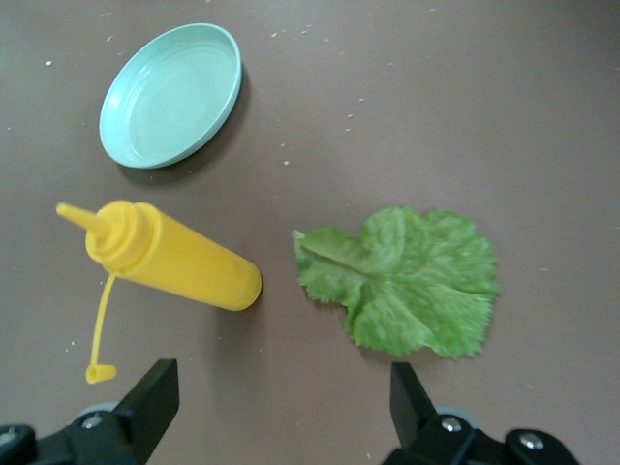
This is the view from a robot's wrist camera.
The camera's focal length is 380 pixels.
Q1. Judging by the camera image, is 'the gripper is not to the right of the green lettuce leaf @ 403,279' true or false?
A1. true

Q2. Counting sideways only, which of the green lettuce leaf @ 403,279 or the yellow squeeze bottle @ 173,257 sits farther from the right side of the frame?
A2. the yellow squeeze bottle

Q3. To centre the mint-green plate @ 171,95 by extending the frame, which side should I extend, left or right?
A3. left

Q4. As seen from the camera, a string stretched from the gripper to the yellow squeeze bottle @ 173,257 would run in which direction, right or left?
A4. left

